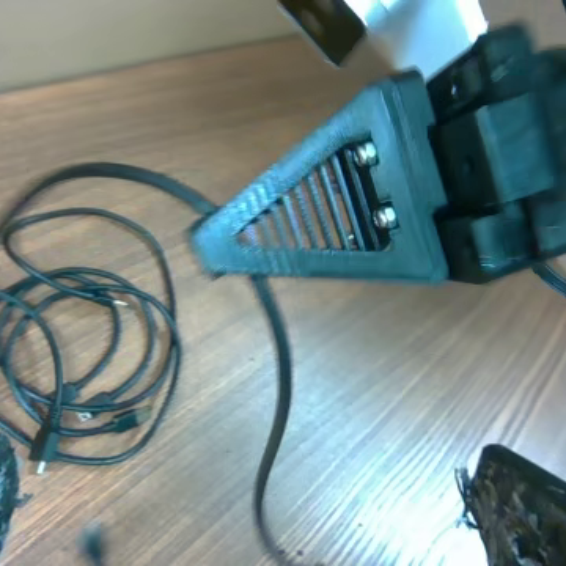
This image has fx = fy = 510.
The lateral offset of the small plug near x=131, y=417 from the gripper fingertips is 100 millimeters left.
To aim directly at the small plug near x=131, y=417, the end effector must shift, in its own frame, down.
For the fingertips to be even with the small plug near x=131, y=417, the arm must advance 260 millimeters.
